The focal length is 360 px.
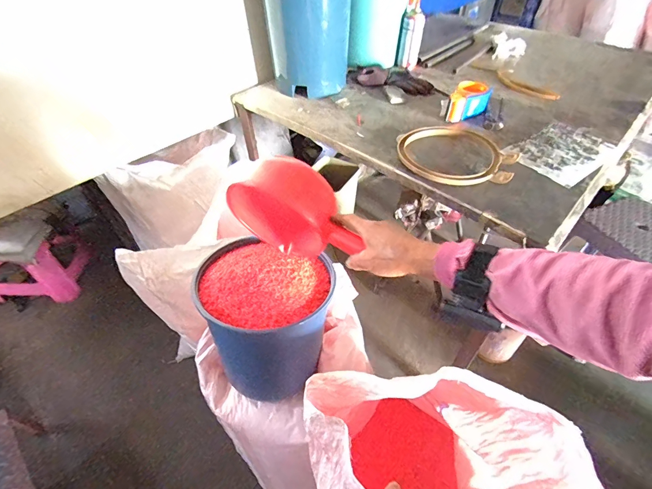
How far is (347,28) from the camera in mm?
1067

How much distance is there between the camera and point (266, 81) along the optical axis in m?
1.155

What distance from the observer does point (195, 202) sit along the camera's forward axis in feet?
3.501

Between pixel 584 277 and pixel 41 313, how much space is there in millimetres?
1894

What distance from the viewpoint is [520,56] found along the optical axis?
1.278 meters

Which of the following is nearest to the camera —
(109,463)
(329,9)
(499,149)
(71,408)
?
(499,149)

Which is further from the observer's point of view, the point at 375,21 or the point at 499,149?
the point at 375,21

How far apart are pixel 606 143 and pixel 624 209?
0.455 metres

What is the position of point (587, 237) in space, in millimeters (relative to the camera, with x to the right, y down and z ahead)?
(852, -23, 1167)

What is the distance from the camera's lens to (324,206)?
0.540 m

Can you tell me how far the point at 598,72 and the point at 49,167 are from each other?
5.288 feet

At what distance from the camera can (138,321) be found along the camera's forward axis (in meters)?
1.470

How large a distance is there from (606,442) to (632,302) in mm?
1295

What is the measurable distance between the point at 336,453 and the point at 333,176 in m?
1.404

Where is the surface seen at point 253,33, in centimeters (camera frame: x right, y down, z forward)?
(-21.5, -62.4, 105.9)

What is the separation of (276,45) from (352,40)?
257 mm

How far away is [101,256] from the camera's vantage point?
155.0 centimetres

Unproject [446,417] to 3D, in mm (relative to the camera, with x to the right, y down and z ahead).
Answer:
(241, 347, 717)

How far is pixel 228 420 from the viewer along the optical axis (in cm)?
74.9

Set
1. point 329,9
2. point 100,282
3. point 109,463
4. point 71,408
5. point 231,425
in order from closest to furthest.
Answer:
point 231,425, point 329,9, point 109,463, point 71,408, point 100,282

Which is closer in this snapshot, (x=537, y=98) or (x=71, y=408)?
(x=537, y=98)

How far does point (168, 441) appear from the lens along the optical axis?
1.250 m

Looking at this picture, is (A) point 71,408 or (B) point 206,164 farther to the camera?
(A) point 71,408
